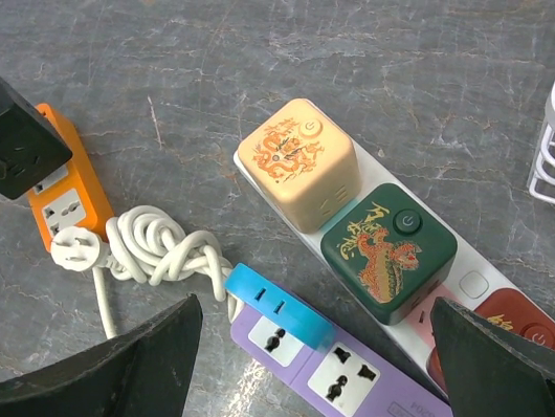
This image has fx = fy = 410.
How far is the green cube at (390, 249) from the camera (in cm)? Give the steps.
Real size ≈ 5.7 cm
Edge pixels: (349, 288), (428, 214)
Size in pixels = √((428 - 349)² + (288 - 214)²) = 108 px
Distance from the camera = focal length × real size / size in pixels = 410 × 5.7 / 108 = 21.6 cm
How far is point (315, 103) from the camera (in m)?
0.361
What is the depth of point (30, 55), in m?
0.452
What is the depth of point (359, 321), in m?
0.292
